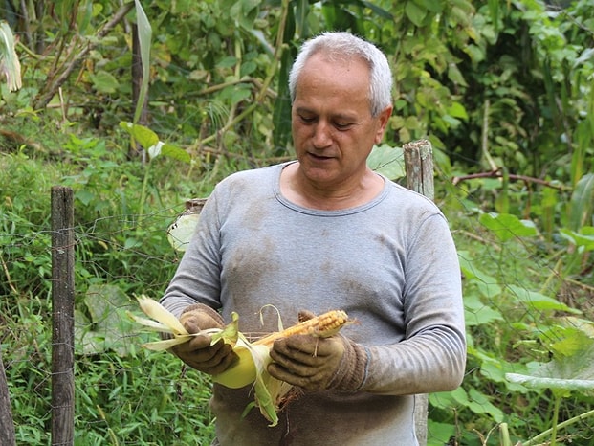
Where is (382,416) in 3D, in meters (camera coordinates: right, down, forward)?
(0.21, 0.48, 2.21)

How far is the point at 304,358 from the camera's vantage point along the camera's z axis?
188 cm

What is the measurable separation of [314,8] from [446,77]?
78.2 inches

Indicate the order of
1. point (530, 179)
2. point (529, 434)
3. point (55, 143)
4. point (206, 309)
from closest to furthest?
1. point (206, 309)
2. point (529, 434)
3. point (55, 143)
4. point (530, 179)

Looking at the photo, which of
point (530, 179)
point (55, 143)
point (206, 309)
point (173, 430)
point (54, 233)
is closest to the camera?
point (206, 309)

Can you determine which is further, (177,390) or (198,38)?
(198,38)

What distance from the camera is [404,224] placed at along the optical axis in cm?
226

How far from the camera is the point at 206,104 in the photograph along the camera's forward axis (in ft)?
18.8

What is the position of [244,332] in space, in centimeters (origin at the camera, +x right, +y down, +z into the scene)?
(-13, 27, 224)

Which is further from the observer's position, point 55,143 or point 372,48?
point 55,143

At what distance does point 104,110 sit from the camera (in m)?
5.59

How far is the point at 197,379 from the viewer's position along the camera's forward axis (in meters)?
3.77

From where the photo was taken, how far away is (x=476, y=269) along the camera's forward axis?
4452 millimetres

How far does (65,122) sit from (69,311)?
2306mm

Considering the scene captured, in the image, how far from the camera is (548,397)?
14.4 ft

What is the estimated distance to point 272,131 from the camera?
5653mm

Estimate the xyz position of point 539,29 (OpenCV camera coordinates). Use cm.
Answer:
(196, -156, 720)

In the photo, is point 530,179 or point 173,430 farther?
point 530,179

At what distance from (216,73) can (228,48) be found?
0.18m

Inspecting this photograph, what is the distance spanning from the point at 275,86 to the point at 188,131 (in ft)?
2.44

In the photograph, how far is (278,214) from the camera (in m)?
2.29

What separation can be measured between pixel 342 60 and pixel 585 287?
3.67 m

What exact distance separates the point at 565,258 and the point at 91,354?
11.2ft
